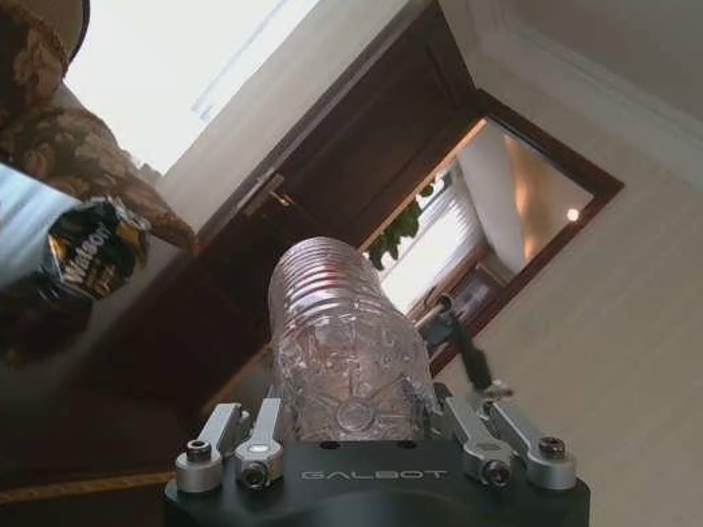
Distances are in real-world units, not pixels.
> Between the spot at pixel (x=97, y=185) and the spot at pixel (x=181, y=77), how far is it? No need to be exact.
I get 168 cm.
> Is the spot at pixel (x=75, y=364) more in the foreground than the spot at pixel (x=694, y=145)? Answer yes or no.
yes
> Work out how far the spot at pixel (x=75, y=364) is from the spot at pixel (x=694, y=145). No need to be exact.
Roughly 275 cm in a straight line.
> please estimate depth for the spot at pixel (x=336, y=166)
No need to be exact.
Depth: 248 cm.
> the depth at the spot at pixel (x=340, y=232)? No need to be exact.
I'd say 274 cm.
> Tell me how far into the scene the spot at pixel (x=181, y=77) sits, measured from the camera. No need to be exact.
Its depth is about 283 cm.
